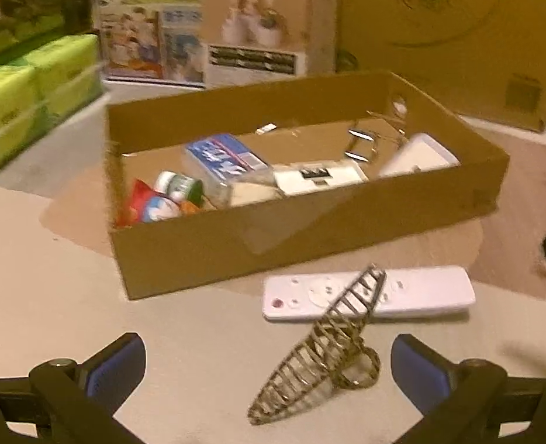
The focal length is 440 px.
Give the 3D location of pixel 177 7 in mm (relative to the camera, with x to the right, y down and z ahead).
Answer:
(-131, -297, 543)

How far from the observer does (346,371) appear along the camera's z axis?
254 millimetres

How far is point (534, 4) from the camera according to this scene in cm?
43.8

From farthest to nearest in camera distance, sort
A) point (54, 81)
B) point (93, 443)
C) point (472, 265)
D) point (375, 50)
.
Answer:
1. point (375, 50)
2. point (54, 81)
3. point (472, 265)
4. point (93, 443)

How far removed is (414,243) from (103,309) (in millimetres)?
248

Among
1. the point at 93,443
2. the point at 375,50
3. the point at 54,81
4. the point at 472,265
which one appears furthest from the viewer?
the point at 375,50

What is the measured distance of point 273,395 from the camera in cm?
23.0

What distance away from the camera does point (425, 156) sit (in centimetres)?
36.1

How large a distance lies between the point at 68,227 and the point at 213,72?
262mm

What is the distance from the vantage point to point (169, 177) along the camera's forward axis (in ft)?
1.182

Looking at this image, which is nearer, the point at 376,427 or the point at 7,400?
the point at 7,400

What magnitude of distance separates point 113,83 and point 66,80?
0.414 feet

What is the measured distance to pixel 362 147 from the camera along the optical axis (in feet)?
1.552

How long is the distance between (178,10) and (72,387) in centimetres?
57.6

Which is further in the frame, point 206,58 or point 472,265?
point 206,58

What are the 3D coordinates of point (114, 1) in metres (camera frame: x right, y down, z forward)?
(-0.234, -0.329, 0.560)

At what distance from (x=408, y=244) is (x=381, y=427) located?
16.6 cm

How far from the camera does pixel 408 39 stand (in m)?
0.528

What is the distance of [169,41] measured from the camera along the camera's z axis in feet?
1.898

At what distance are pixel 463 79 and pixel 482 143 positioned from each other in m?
0.211

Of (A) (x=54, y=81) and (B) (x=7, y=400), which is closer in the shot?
(B) (x=7, y=400)

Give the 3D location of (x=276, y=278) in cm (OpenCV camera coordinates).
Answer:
(0.3, 3.9, 30.3)

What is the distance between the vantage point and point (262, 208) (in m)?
0.281
